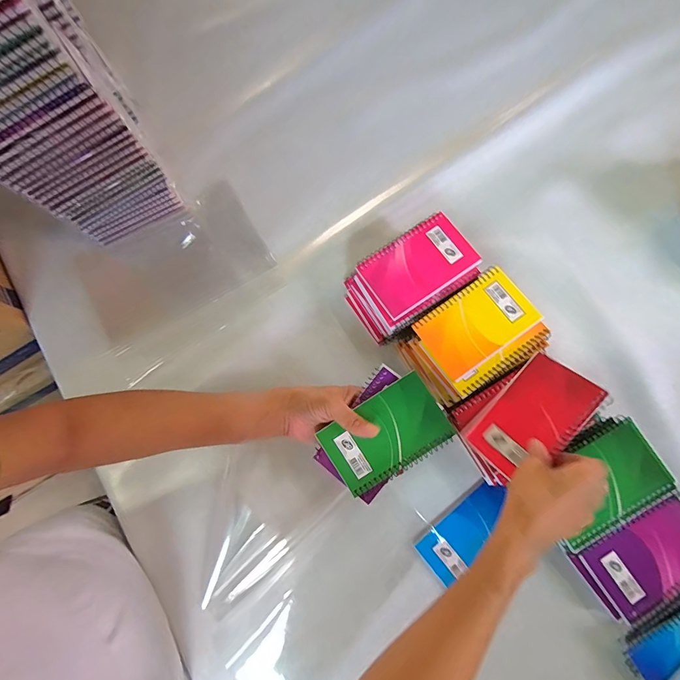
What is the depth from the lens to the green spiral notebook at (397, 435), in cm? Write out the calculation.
Edges: (334, 468), (436, 401)
Physical size across the line of sight ≈ 13.1 cm
Apparent size = √((436 - 334)² + (468 - 401)²) = 122 px
Focal length ≈ 380 px
Depth = focal length · physical size / apparent size = 380 · 13.1 / 122 = 40.8 cm
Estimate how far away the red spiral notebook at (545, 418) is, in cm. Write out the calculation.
Edges: (577, 373), (489, 466)
Physical size across the line of sight ≈ 13.8 cm
Apparent size = √((577 - 489)² + (466 - 373)²) = 128 px
Depth = focal length · physical size / apparent size = 380 · 13.8 / 128 = 41.0 cm
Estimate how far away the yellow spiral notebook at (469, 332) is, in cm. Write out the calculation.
Edges: (431, 360), (519, 289)
Physical size across the line of sight ≈ 13.3 cm
Apparent size = √((519 - 431)² + (360 - 289)²) = 113 px
Depth = focal length · physical size / apparent size = 380 · 13.3 / 113 = 44.7 cm
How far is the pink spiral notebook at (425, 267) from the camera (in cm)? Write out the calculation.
Edges: (374, 297), (462, 235)
Physical size across the line of sight ≈ 13.2 cm
Apparent size = √((462 - 374)² + (297 - 235)²) = 108 px
Depth = focal length · physical size / apparent size = 380 · 13.2 / 108 = 46.4 cm
